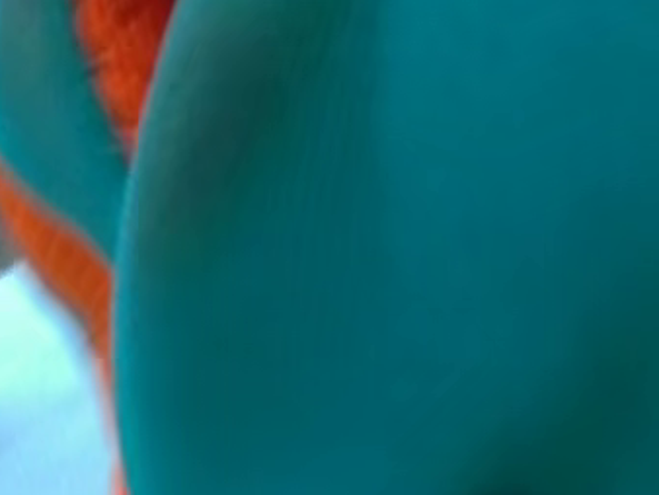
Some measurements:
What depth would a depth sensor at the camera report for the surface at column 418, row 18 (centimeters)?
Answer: 5.9 cm
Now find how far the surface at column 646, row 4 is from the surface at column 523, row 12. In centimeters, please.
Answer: 0.9 cm
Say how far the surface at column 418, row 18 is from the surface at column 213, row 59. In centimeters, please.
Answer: 1.7 cm
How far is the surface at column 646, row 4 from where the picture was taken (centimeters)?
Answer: 5.9 cm
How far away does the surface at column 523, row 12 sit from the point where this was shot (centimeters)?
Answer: 6.0 cm
